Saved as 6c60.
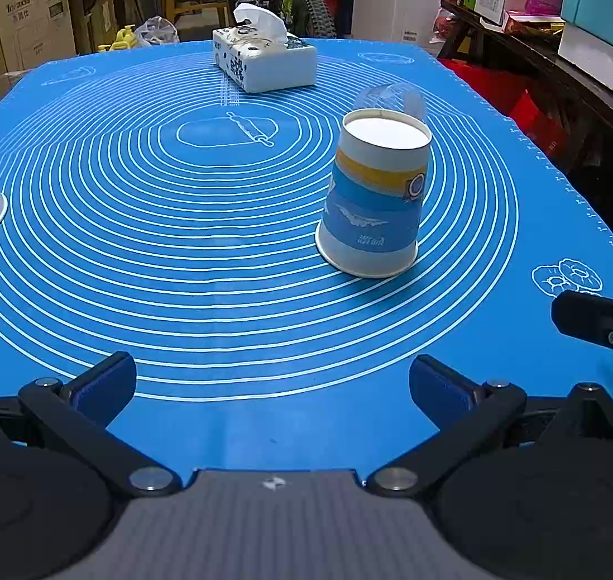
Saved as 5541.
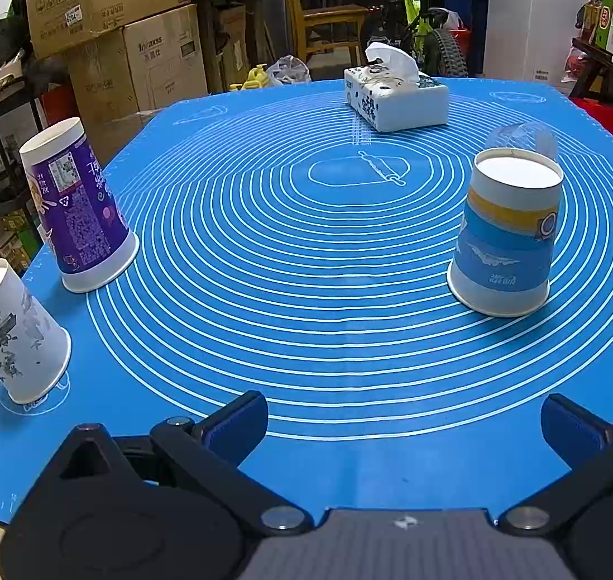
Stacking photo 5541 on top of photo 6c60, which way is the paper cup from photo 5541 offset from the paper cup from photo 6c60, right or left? Right
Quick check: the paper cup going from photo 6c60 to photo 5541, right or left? Right
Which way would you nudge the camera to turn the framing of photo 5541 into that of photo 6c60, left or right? Right
